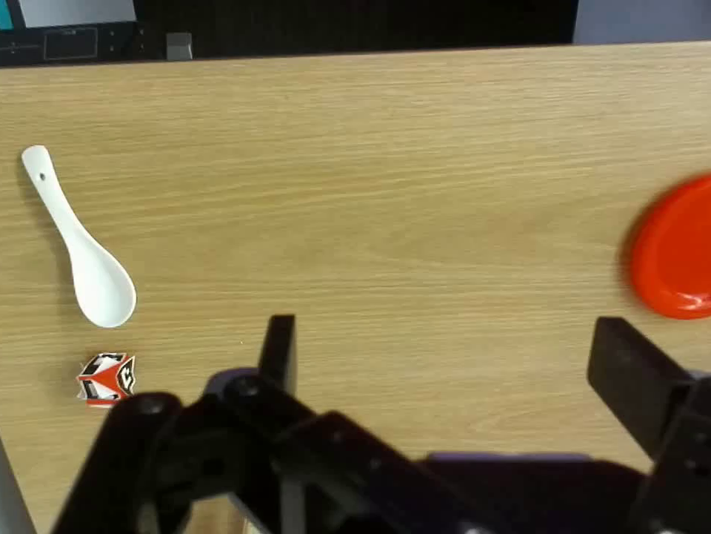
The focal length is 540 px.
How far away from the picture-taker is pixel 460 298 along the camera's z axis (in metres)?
0.478

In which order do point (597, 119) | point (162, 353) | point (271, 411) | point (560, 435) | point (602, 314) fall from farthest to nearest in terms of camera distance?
1. point (560, 435)
2. point (602, 314)
3. point (162, 353)
4. point (597, 119)
5. point (271, 411)

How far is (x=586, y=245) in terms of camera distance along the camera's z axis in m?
0.468

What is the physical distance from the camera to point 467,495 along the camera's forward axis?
0.080 metres

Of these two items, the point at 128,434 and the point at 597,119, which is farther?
the point at 597,119

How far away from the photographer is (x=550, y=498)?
87 millimetres

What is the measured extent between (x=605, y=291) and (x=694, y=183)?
11.2 centimetres

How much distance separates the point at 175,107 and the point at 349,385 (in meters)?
0.281

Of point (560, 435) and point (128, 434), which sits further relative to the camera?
point (560, 435)

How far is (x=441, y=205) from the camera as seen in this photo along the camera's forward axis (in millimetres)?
439

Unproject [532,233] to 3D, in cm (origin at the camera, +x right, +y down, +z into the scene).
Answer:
(14.8, -2.8, 45.8)

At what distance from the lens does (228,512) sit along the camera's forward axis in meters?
0.547

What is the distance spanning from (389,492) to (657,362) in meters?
0.086

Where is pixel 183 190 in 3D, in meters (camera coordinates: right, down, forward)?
(-0.130, -0.058, 0.409)

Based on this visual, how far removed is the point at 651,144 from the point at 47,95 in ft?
1.483

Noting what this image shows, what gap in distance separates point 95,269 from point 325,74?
0.749 feet

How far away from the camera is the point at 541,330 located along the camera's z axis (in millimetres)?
501

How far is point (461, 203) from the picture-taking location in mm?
440

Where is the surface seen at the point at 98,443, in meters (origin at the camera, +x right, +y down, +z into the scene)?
(-0.046, 0.031, 0.096)

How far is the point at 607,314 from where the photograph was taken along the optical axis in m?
0.501

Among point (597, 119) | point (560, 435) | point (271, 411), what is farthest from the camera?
point (560, 435)

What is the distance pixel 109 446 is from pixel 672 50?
1.515ft

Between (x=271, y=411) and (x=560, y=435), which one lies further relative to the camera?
(x=560, y=435)
